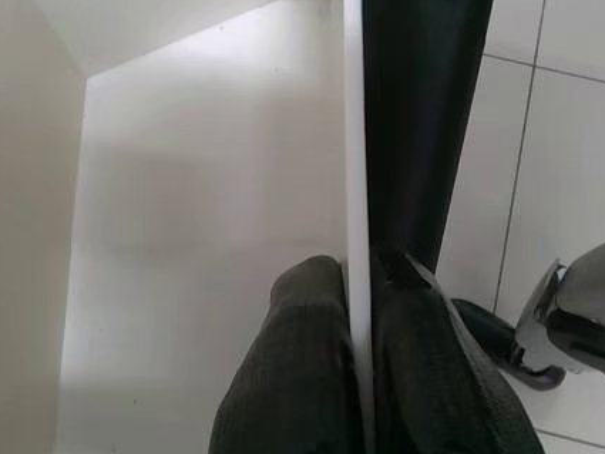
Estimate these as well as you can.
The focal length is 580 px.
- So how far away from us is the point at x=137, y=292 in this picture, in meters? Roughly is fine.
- 0.13 meters
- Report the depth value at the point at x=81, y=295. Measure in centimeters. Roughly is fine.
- 13 centimeters
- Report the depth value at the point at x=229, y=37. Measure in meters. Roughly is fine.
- 0.15 meters
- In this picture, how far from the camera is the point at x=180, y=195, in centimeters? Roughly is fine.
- 13 centimeters
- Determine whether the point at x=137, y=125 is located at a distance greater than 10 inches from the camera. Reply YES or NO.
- NO
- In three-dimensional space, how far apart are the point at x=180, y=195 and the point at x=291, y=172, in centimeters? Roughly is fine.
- 3 centimeters
